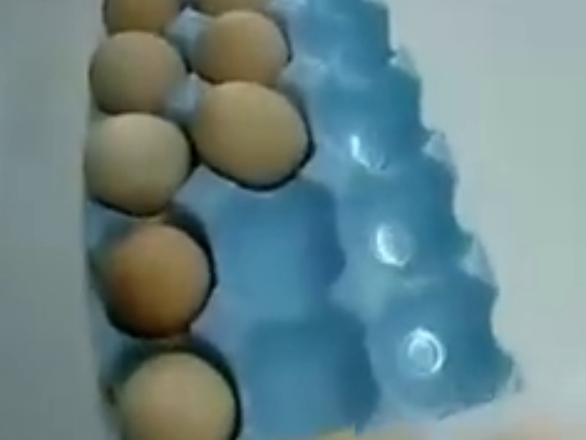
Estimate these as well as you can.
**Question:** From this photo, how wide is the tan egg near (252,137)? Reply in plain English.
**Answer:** Somewhere near 4.5 cm.

